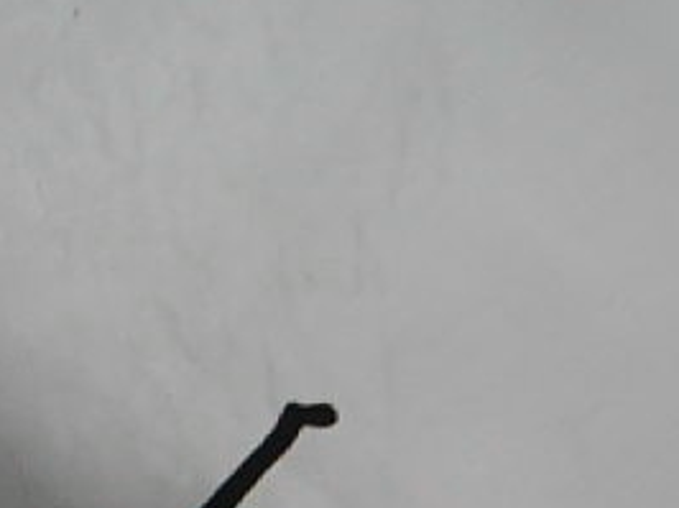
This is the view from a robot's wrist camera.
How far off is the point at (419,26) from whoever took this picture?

20.2cm

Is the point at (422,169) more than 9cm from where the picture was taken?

yes

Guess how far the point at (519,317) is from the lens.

19.8cm

